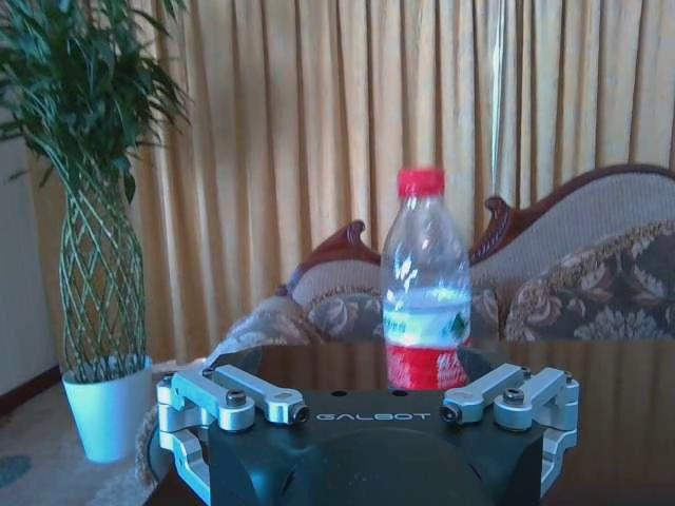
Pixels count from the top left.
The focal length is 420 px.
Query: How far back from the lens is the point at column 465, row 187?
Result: 212.4 cm.
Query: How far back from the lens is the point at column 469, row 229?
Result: 214.3 cm.
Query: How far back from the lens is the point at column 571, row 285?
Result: 139.2 cm.
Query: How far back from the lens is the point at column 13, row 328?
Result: 214.8 cm.
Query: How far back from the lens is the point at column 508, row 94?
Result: 207.0 cm.
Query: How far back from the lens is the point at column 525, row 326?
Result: 139.3 cm.
